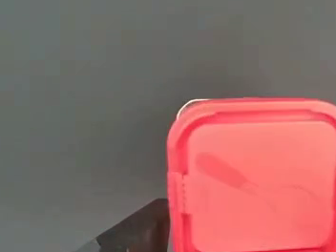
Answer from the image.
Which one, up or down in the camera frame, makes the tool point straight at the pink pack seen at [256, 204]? up
